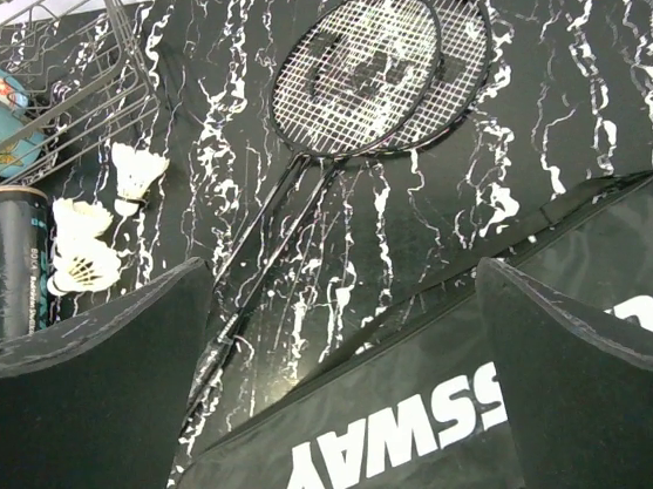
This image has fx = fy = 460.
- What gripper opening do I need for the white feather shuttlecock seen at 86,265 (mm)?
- The span of the white feather shuttlecock seen at 86,265 from edge to edge is 80 mm.
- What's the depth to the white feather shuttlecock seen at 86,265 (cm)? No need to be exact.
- The estimated depth of the white feather shuttlecock seen at 86,265 from the camera is 53 cm.
